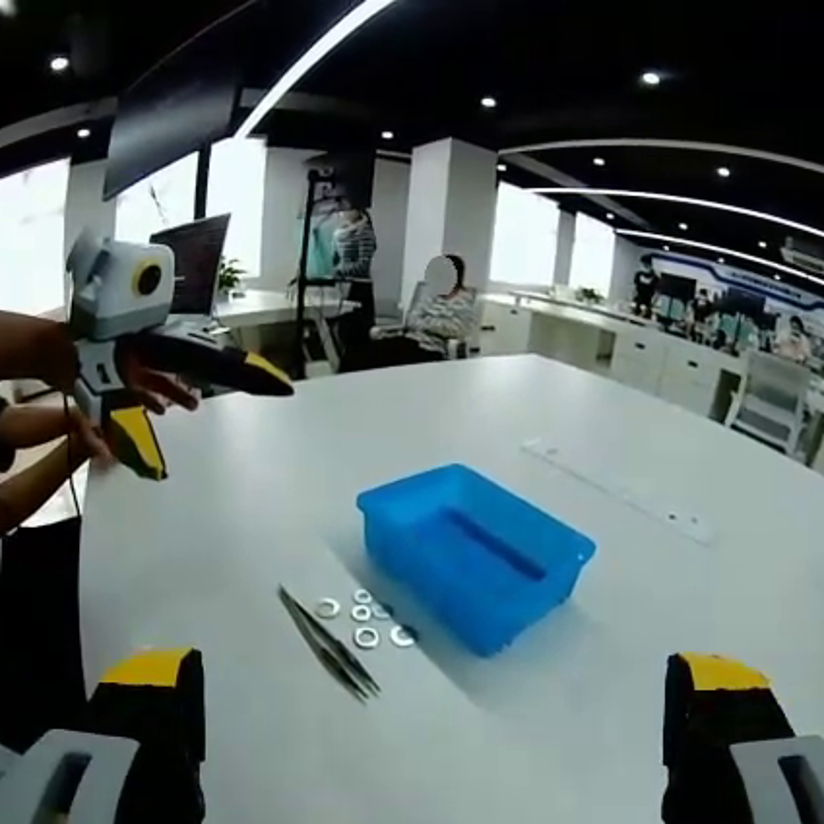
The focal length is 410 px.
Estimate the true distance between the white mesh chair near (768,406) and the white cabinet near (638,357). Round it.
93 centimeters
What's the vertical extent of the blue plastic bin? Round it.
6 centimeters
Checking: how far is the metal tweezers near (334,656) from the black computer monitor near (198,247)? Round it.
87 centimeters
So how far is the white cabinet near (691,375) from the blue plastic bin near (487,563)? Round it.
247 centimeters
